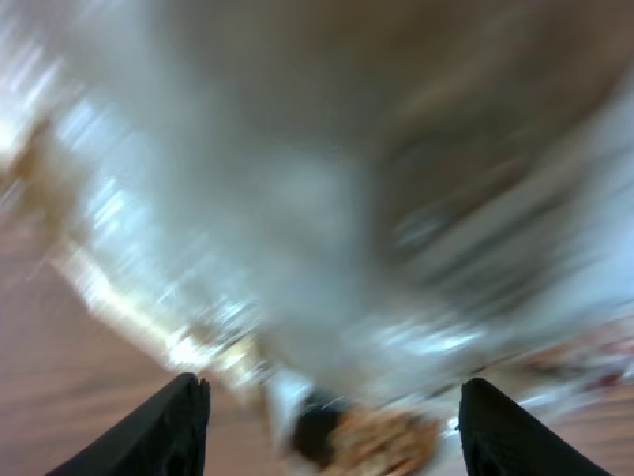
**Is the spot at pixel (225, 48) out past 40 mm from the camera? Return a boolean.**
true

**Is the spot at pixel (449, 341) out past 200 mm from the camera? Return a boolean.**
false

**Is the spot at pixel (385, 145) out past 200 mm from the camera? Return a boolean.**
false

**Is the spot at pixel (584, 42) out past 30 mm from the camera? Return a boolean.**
true

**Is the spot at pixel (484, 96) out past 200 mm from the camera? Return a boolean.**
false

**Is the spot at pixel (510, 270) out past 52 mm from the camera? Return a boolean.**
true

